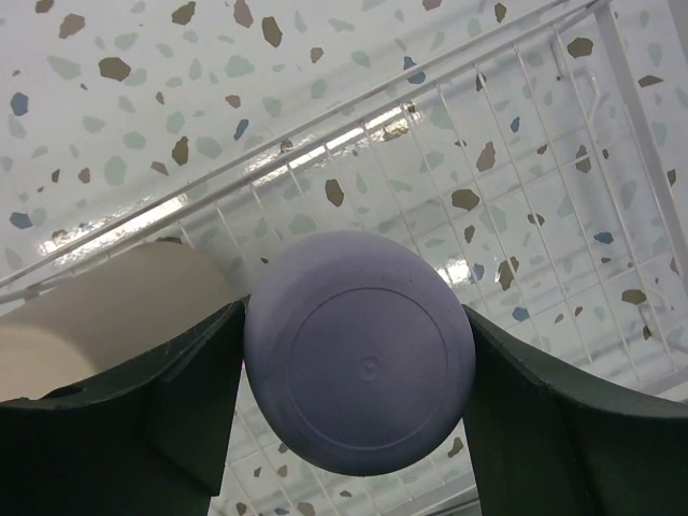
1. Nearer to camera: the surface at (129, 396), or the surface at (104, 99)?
surface at (129, 396)
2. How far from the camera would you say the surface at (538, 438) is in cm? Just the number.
7.5
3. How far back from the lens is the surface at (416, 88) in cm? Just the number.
30.4
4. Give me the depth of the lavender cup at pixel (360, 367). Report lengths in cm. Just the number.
10.6
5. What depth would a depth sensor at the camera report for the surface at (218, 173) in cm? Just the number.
30.7
